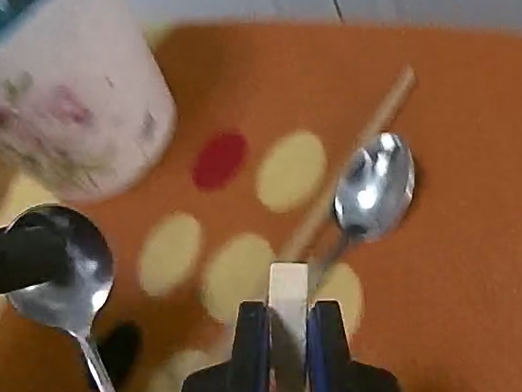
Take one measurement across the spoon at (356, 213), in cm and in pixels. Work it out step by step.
Actual size ≈ 2.6 cm
Edges: (332, 201), (390, 230)
Apparent size = sqrt((390 - 332)^2 + (230 - 201)^2) = 65 px
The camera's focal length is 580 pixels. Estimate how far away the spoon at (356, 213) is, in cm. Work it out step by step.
Distance = focal length * actual size / apparent size = 580 * 2.6 / 65 = 23.2 cm
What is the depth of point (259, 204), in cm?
26.1
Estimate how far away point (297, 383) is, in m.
0.119
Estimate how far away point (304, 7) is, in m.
0.715
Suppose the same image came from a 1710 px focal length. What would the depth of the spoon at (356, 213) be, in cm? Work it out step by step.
Distance = focal length * actual size / apparent size = 1710 * 2.6 / 65 = 68.4 cm
